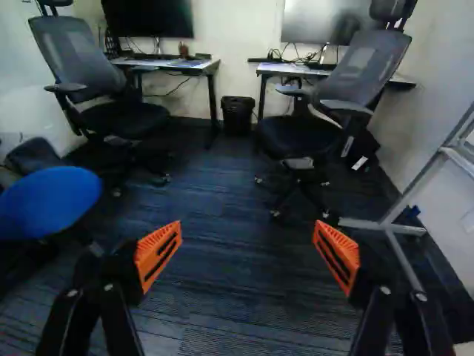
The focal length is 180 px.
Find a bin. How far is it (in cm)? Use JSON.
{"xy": [237, 114], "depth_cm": 195.1}
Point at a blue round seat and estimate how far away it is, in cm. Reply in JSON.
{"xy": [48, 202], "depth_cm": 55.6}
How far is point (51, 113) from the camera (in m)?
1.421
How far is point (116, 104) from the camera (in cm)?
131.6
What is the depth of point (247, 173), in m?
1.595
